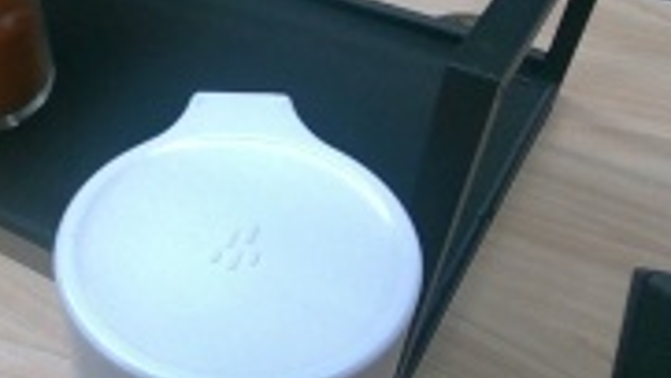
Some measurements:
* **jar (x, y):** 235,372
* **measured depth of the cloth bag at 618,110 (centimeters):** cloth bag not found
